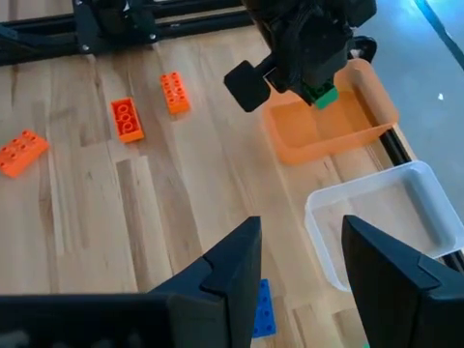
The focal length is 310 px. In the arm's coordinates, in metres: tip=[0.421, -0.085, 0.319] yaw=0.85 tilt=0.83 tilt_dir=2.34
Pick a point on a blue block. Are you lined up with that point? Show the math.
Blue block: pixel (264, 314)
Going straight down, the gripper lands at: (262, 301)
Offset right in the picture ≈ 0.000 m
Offset up in the picture ≈ -0.016 m
Picture right, in the arm's axes = (cos(yaw), sin(yaw)) = (cos(0.85), sin(0.85)) = (0.660, 0.751)
Picture up, in the arm's axes = (-sin(yaw), cos(yaw)) = (-0.751, 0.660)
Move = offset right × picture right + offset up × picture up = 0.000 × (0.660, 0.751) + (-0.016) × (-0.751, 0.660) = (0.012, -0.011) m
Goal = tip + move = (0.421, -0.085) + (0.012, -0.011) = (0.433, -0.096) m
Distance to move = √(0.012² + (-0.011)²) = 0.016 m
Lined up (within 0.02 m)? 0.016 < 0.02, so yes
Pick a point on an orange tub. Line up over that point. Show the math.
Orange tub: pixel (313, 133)
Going straight down, the gripper lands at: (262, 301)
Offset right in the picture ≈ 0.077 m
Offset up in the picture ≈ 0.254 m
Picture right, in the arm's axes = (cos(yaw), sin(yaw)) = (cos(0.85), sin(0.85)) = (0.660, 0.751)
Picture up, in the arm's axes = (-sin(yaw), cos(yaw)) = (-0.751, 0.660)
Move = offset right × picture right + offset up × picture up = 0.077 × (0.660, 0.751) + 0.254 × (-0.751, 0.660) = (-0.140, 0.225) m
Goal = tip + move = (0.421, -0.085) + (-0.140, 0.225) = (0.281, 0.140) m
Distance to move = √((-0.140)² + 0.225²) = 0.265 m
Lined up already (within 0.02 m)? 0.265 ≥ 0.02, so no
